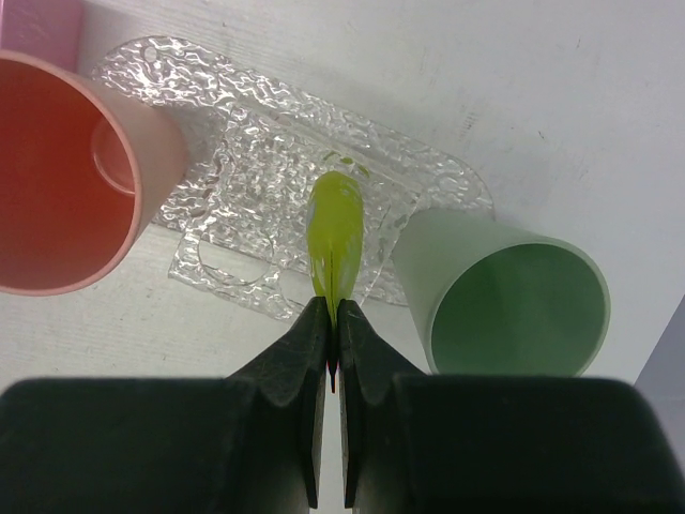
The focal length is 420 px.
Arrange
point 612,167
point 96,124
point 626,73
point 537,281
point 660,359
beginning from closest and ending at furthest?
point 537,281 → point 96,124 → point 626,73 → point 612,167 → point 660,359

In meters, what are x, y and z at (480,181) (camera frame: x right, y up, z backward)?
(0.100, 0.053, -0.300)

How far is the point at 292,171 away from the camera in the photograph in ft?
0.93

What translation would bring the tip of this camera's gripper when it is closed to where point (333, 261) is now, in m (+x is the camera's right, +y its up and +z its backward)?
(0.001, 0.017, 0.001)

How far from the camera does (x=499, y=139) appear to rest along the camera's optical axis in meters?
0.29

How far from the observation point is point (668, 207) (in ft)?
1.05

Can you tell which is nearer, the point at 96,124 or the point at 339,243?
the point at 339,243

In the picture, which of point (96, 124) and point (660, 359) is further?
point (660, 359)

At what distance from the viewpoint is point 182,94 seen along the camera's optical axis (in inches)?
10.26

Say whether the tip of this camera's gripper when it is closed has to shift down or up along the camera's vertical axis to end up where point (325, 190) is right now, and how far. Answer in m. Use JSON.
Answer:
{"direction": "up", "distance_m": 0.049}

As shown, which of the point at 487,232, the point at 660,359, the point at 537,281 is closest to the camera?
the point at 487,232

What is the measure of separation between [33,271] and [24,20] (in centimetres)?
12.1

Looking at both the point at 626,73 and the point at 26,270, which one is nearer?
the point at 26,270

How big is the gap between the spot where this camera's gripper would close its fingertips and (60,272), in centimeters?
11.5

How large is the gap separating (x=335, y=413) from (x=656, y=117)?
331mm

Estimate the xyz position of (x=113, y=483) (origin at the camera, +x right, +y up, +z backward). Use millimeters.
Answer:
(-15, -16, -28)

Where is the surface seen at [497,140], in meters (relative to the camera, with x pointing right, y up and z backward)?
(0.109, 0.080, -0.292)

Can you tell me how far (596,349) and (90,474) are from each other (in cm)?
21.7

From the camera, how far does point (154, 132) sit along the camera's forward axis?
19.3 cm

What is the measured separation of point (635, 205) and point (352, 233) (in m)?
0.27

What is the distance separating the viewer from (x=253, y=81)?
0.864 ft

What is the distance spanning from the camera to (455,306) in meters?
0.29

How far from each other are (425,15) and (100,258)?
0.765 feet

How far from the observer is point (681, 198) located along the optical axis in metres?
0.32

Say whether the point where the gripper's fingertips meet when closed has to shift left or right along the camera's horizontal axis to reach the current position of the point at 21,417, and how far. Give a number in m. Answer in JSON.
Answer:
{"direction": "left", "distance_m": 0.021}

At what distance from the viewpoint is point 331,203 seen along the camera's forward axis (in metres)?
0.18

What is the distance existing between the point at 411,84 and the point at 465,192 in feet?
0.27
